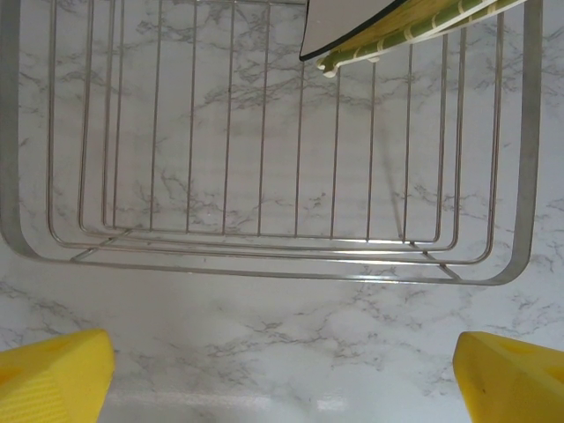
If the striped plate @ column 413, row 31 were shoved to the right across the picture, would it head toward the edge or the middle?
The edge
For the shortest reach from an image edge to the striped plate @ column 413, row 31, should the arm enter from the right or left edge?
Right
